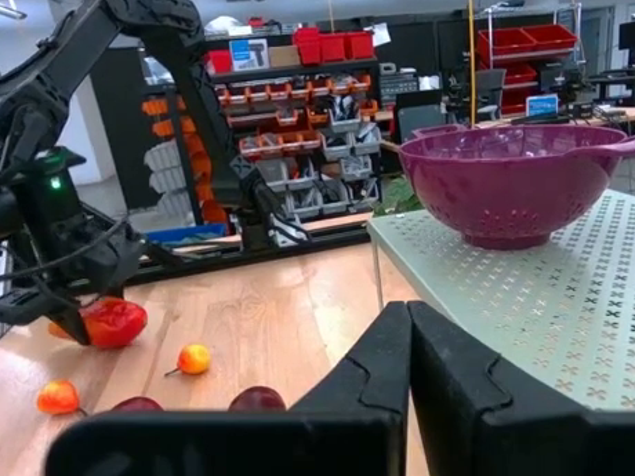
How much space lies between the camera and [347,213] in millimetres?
2508

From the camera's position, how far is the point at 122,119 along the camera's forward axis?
12.819 feet

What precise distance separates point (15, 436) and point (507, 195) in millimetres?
479

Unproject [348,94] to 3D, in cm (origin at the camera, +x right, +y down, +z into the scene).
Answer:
(17.1, -75.8, 237.1)

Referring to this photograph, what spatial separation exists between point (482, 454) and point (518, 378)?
0.048ft

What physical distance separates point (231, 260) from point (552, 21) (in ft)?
18.902

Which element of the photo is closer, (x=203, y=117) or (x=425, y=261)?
(x=425, y=261)

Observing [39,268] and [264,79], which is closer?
[39,268]

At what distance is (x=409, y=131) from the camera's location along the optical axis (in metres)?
2.428

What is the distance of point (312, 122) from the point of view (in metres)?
2.408

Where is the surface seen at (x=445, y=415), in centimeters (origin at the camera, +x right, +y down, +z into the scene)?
(2.1, 2.9, 7.1)

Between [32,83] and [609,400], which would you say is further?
[32,83]

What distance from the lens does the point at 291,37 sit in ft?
7.583

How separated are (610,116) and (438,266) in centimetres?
299.9

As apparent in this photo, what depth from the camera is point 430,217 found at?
39.5 centimetres

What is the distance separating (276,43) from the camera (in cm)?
234.8

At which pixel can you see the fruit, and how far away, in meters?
(109, 323), 0.546 meters

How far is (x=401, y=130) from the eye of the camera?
7.978ft
